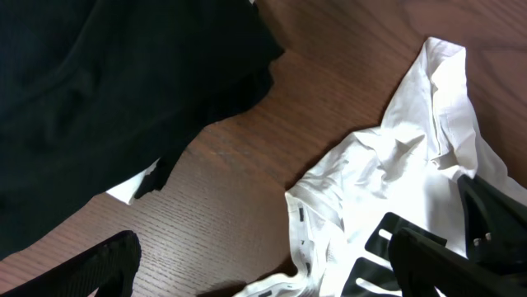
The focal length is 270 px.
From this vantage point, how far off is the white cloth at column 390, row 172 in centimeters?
The distance between the camera and the white cloth at column 390, row 172 comes out to 28.9 centimeters.

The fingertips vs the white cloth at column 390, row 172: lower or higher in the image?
The fingertips are lower in the image.

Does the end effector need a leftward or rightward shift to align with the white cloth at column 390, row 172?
To grasp the white cloth at column 390, row 172, the jaws have to slide right.

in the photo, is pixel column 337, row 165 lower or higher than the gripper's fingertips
In the photo, pixel column 337, row 165 appears higher than the gripper's fingertips.

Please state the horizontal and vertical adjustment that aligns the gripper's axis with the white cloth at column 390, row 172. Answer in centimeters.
To line the gripper up with the white cloth at column 390, row 172 in its own frame, it should move 13.6 centimeters to the right and 7.7 centimeters down.

